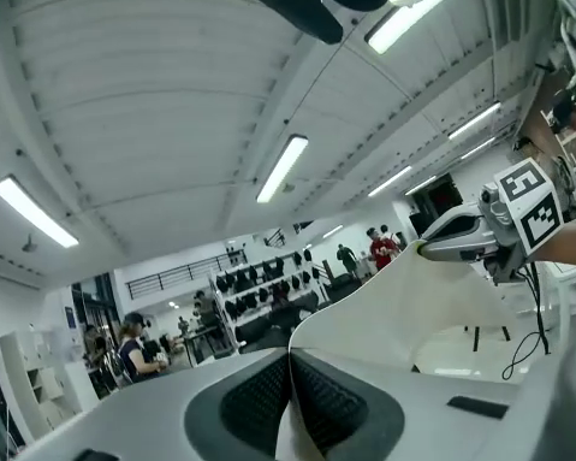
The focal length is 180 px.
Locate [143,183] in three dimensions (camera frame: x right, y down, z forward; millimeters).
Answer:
(-1537, -548, 1667)

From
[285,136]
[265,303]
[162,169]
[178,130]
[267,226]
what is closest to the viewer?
[178,130]

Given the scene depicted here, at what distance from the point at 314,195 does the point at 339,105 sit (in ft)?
6.960

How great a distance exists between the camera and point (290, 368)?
9.0 cm

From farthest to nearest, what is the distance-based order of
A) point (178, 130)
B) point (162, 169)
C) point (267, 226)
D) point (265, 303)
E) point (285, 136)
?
1. point (267, 226)
2. point (265, 303)
3. point (285, 136)
4. point (162, 169)
5. point (178, 130)

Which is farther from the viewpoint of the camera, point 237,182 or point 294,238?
point 294,238

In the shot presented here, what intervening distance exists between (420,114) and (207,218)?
154.45 inches

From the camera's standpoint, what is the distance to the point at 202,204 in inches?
101.20

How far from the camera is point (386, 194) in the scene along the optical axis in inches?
176.26

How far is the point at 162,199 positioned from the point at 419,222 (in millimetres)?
5827

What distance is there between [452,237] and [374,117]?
275.0 centimetres

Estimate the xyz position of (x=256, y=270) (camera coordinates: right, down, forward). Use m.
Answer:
(-0.539, 0.673, 3.022)

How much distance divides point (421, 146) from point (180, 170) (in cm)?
466.2

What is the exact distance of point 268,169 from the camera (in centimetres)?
244.9

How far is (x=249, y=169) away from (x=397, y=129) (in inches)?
87.41

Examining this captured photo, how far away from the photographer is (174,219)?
8.373 ft

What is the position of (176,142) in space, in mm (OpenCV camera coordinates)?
(-1020, -835, 1486)

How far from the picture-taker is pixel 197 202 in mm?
2476

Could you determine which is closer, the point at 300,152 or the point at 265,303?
the point at 300,152

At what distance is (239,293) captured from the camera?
8.530ft

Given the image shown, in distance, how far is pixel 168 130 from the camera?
1.337m

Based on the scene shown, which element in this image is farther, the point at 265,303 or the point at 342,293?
the point at 265,303

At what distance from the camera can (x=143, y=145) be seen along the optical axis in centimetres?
130.8
